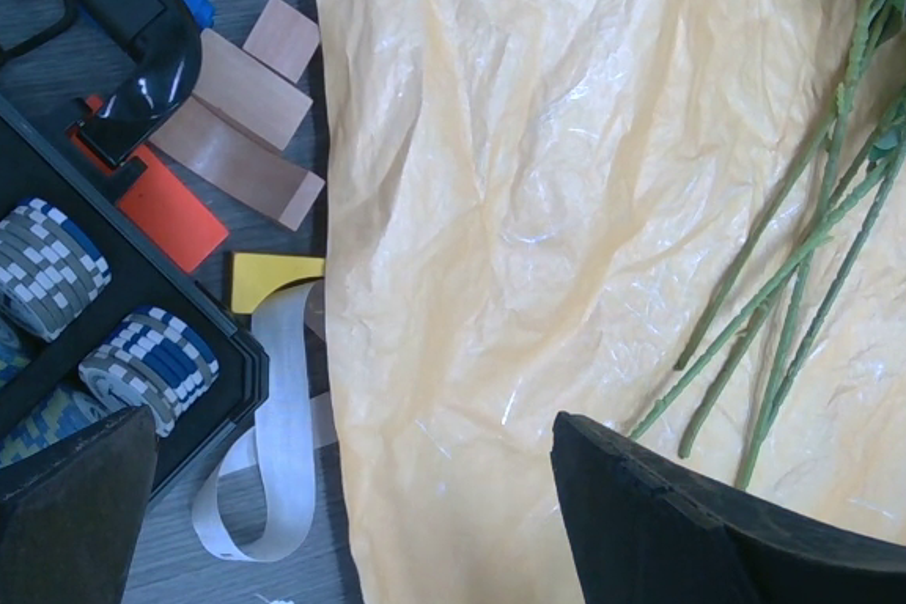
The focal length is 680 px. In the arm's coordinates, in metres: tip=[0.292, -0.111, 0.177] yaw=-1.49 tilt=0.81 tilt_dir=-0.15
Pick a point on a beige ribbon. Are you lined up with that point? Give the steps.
Beige ribbon: pixel (283, 428)
Where the gripper would land if lowered straight down: (275, 351)
Error right in the picture ≈ 0.005 m
Error up in the picture ≈ -0.035 m
Picture right, in the arm's axes = (cos(yaw), sin(yaw)) = (cos(-1.49), sin(-1.49)) = (0.081, -0.997)
Picture up, in the arm's axes = (-sin(yaw), cos(yaw)) = (0.997, 0.081)
Move = error right × picture right + error up × picture up = 0.005 × (0.081, -0.997) + (-0.035) × (0.997, 0.081) = (-0.034, -0.008) m
New position = tip + move = (0.292, -0.111) + (-0.034, -0.008) = (0.258, -0.119) m
Distance to move = √((-0.034)² + (-0.008)²) = 0.035 m
Lined up (within 0.02 m)? 0.035 ≥ 0.02, so no
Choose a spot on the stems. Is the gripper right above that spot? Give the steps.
Stems: pixel (799, 271)
Where the gripper would land if lowered straight down: (275, 351)
Error right in the picture ≈ 0.284 m
Error up in the picture ≈ 0.035 m
Picture right, in the arm's axes = (cos(yaw), sin(yaw)) = (cos(-1.49), sin(-1.49)) = (0.081, -0.997)
Picture up, in the arm's axes = (-sin(yaw), cos(yaw)) = (0.997, 0.081)
Move = error right × picture right + error up × picture up = 0.284 × (0.081, -0.997) + 0.035 × (0.997, 0.081) = (0.058, -0.280) m
New position = tip + move = (0.292, -0.111) + (0.058, -0.280) = (0.350, -0.391) m
Distance to move = √(0.058² + (-0.280)²) = 0.286 m
Lined up (within 0.02 m)? 0.286 ≥ 0.02, so no
